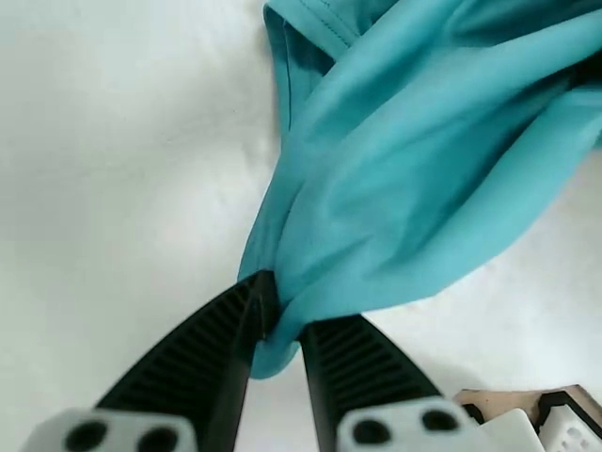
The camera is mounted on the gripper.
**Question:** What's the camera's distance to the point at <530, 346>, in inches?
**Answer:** 10.0 in

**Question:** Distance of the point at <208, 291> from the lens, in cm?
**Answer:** 28.3 cm

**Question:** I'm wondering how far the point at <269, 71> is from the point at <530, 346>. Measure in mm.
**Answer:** 224 mm

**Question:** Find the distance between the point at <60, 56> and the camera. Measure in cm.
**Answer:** 26.4 cm

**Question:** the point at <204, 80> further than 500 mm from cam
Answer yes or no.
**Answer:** No

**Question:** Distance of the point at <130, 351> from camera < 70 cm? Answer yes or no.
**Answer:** Yes

